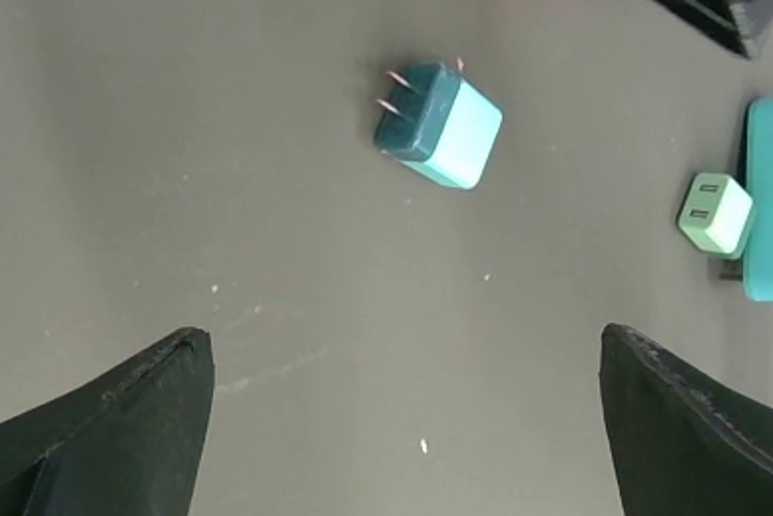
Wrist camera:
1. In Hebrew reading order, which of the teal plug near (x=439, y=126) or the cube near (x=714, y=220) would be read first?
The cube
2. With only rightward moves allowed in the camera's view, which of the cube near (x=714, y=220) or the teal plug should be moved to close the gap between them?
The teal plug
